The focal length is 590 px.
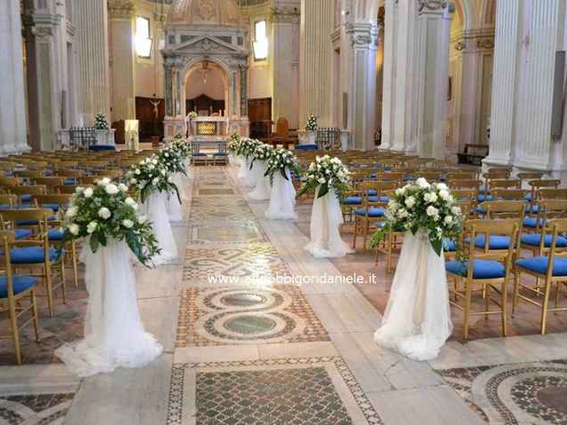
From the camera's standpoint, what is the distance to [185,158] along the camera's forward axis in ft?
54.6

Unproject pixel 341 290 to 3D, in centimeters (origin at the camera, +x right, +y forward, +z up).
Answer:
(67, 678, -90)

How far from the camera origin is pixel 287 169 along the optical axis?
11.7 meters

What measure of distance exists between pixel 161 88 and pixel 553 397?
38165 mm

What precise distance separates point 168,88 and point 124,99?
2814 millimetres

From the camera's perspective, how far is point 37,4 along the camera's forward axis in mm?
21742

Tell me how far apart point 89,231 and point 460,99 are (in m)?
23.1

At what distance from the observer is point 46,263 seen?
5533 mm

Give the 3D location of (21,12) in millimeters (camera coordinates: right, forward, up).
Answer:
(-9805, 22175, 7480)

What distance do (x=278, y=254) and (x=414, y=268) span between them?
3.86 meters

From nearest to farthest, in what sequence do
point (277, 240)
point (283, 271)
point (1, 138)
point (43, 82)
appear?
point (283, 271), point (277, 240), point (1, 138), point (43, 82)

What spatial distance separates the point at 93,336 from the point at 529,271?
3.99 metres

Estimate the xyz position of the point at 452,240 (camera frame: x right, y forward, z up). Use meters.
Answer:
(1.44, 4.98, -0.23)

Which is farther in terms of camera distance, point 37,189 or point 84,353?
point 37,189

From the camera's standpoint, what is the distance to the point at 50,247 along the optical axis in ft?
21.0

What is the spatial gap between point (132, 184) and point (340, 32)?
19.8 meters

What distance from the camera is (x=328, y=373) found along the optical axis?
14.9 ft

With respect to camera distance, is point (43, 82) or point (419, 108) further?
point (43, 82)

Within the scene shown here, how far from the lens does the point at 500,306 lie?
567cm

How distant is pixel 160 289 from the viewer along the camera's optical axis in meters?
6.79

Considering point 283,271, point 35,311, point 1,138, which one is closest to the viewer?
point 35,311

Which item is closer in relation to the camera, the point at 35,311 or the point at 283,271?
the point at 35,311

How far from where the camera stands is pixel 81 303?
6266 mm
